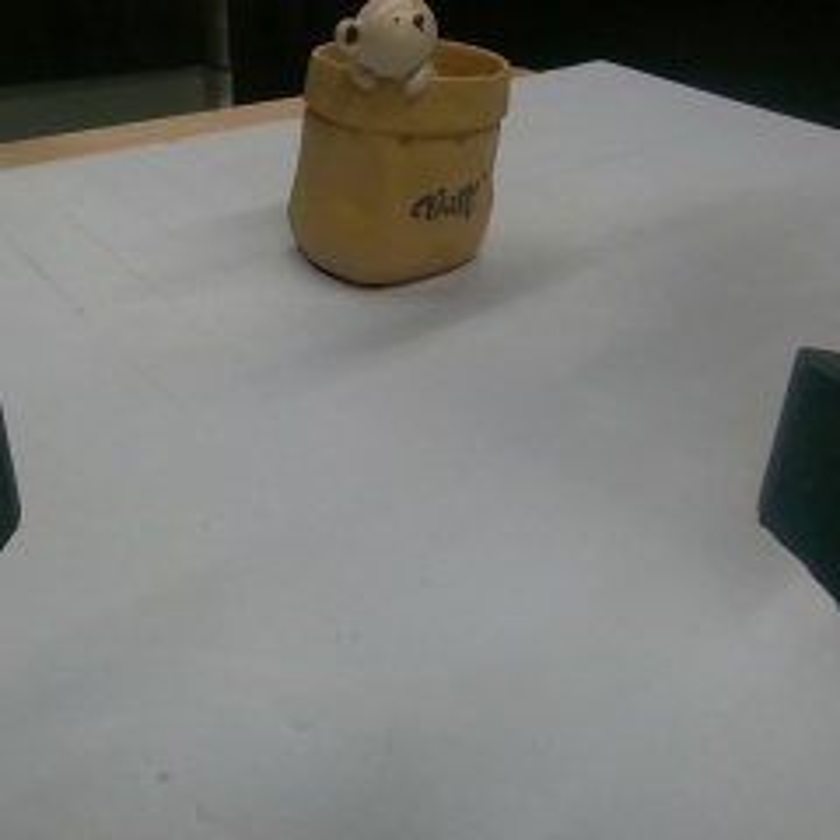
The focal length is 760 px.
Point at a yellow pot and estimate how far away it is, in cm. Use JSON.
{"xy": [397, 166], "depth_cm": 27.2}
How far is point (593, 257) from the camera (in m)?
0.34
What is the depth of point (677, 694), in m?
0.16
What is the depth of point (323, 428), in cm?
22.9
